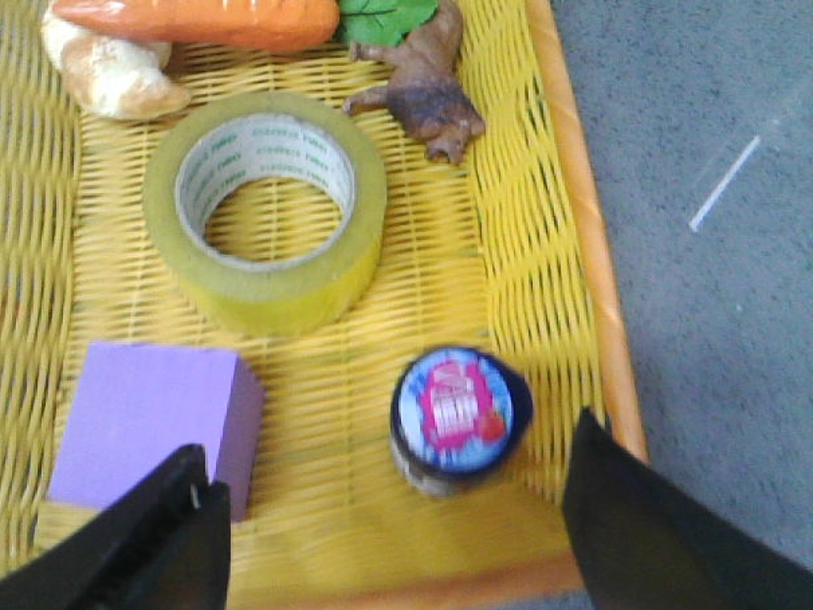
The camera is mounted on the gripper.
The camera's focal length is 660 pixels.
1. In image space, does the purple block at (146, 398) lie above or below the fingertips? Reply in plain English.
In the image, the purple block at (146, 398) is above the fingertips.
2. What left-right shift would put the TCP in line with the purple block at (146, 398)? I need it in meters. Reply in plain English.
To line the gripper up with the purple block at (146, 398), it needs to move 0.093 meters to the left.
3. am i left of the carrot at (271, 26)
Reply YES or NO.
NO
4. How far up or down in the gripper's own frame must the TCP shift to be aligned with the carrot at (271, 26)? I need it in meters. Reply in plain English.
The up/down offset of the carrot at (271, 26) from the tool axis, in the gripper's own frame, is 0.086 meters up.
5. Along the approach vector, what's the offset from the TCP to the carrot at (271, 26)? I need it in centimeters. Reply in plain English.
Projected onto the approach axis, the distance from the fingertips to the carrot at (271, 26) comes to 28.3 centimeters.
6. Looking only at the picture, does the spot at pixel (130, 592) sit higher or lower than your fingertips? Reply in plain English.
In the picture, the spot at pixel (130, 592) appears lower than the fingertips.
